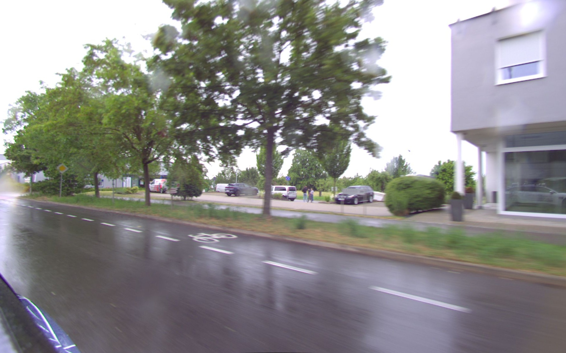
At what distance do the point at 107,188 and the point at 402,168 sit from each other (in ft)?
177

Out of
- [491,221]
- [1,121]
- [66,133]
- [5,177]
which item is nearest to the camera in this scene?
[491,221]

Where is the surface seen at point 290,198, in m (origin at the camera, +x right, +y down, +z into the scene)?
(1.51, 2.72, 36.16)

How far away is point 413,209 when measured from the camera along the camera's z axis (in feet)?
43.1

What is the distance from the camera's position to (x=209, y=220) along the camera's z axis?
973cm

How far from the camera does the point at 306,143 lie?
1072 cm

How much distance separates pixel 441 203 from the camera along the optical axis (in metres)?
13.6

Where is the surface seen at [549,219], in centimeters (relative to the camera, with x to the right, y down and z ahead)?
(897, 141, 972)

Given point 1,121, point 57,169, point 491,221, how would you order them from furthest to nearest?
point 57,169, point 1,121, point 491,221

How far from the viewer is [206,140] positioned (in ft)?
34.3

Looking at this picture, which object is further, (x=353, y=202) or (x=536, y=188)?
(x=353, y=202)

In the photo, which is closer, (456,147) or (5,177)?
(456,147)

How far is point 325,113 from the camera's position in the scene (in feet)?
30.4

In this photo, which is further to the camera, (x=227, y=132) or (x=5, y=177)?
(x=5, y=177)

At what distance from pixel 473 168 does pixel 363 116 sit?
1588 inches

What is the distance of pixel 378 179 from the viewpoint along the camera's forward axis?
36.5 meters

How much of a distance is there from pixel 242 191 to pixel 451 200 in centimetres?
2629

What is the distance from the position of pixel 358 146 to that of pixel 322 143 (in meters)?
1.27

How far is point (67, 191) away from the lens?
2648cm

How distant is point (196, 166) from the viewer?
1484 centimetres

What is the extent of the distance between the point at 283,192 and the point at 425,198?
2435 centimetres

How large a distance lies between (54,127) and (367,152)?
42.1 ft

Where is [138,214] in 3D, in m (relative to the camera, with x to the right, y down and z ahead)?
(-5.81, 1.60, 12.24)
